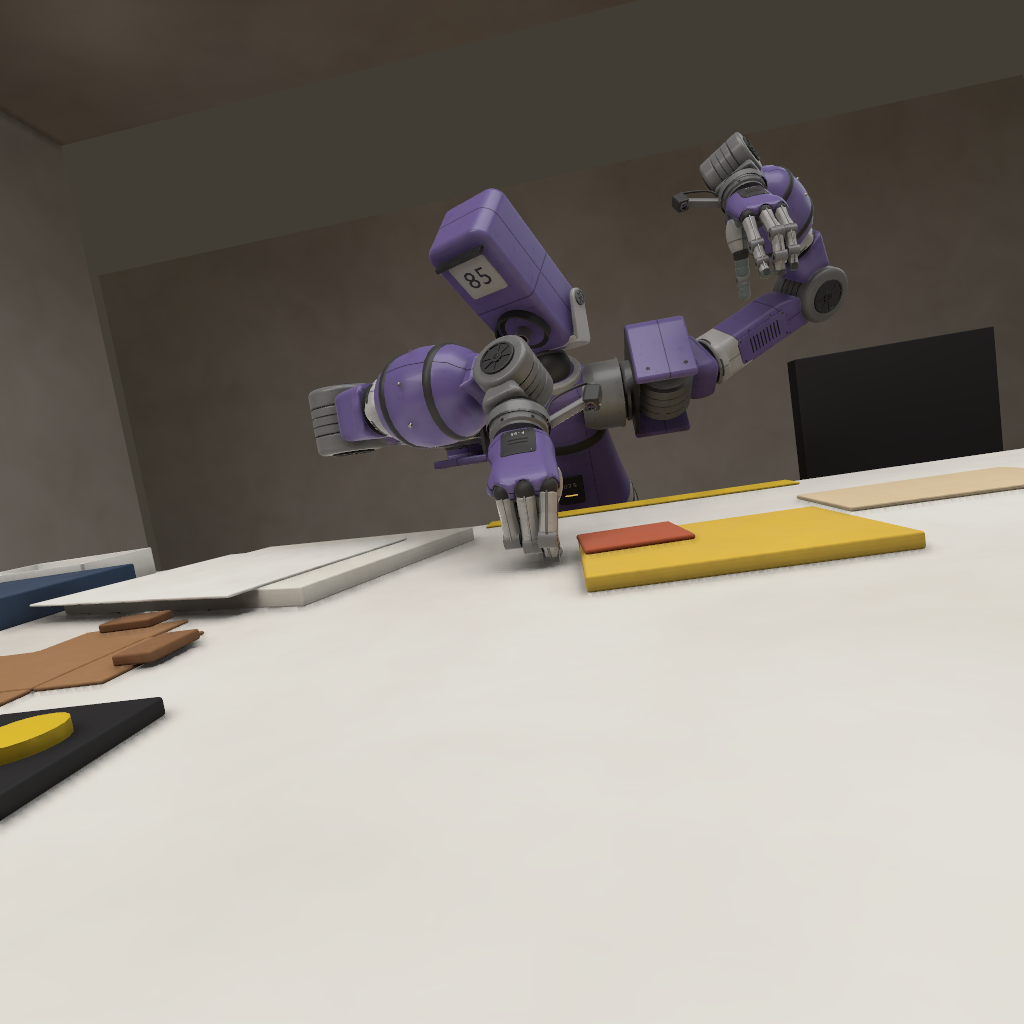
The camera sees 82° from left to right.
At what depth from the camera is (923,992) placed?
99mm

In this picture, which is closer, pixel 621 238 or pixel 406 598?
pixel 406 598

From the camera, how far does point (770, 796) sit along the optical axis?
0.16 m

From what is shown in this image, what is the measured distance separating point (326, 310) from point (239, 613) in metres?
5.09

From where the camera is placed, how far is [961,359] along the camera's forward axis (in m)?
1.30

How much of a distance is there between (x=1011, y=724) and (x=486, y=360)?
52.8cm

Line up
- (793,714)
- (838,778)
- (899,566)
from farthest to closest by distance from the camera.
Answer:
(899,566) → (793,714) → (838,778)

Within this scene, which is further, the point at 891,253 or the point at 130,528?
the point at 891,253

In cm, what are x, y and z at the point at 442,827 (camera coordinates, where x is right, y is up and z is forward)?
(-2.0, -8.9, 16.5)

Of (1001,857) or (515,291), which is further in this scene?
(515,291)

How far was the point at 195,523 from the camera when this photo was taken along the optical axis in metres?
5.43

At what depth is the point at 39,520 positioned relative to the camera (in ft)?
9.54

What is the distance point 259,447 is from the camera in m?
5.28

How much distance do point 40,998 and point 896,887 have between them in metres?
0.18

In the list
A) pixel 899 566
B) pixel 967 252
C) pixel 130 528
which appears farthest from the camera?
pixel 967 252

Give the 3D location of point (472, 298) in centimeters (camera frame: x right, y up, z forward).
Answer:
(-6.3, 34.2, 93.9)

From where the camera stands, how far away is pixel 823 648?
247mm

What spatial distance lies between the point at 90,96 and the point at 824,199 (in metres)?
4.83

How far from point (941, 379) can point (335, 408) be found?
132.0 centimetres

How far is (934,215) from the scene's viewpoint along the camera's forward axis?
446.0cm

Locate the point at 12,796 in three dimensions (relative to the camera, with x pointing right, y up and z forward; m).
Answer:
(-0.181, -0.103, 0.213)

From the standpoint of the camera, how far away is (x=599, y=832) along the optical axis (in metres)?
0.15

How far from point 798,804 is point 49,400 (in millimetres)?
3882
